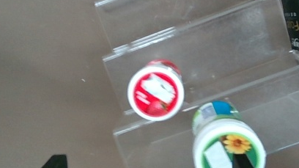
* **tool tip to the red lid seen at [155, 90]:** 12.5cm
